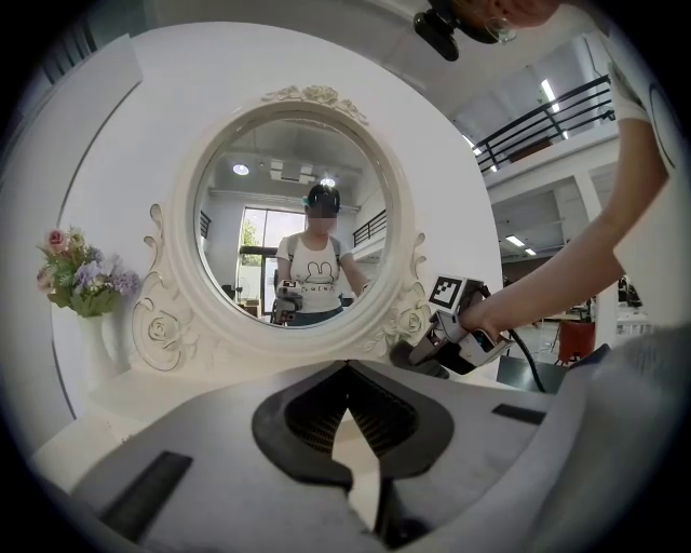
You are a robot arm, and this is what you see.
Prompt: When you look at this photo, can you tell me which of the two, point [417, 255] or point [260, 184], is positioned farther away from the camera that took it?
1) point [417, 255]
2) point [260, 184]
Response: 1) point [417, 255]

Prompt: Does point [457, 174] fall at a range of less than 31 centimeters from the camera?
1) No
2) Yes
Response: 1) No

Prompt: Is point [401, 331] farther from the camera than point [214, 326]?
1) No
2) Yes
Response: 2) Yes

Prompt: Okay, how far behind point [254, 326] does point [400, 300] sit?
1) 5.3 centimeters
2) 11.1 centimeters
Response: 2) 11.1 centimeters

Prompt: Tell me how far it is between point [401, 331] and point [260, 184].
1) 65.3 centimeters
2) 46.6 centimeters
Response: 2) 46.6 centimeters

